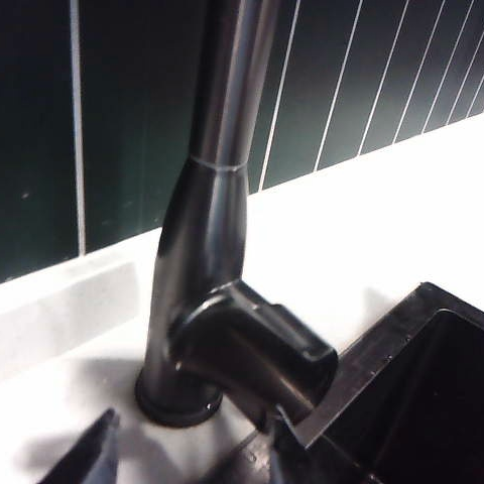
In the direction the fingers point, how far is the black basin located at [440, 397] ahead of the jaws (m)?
0.211 meters or so.
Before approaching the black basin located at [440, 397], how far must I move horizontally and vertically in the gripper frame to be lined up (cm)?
To line the gripper up with the black basin located at [440, 397] in its own frame, it should move 17.5 centimeters right and 22.0 centimeters down.
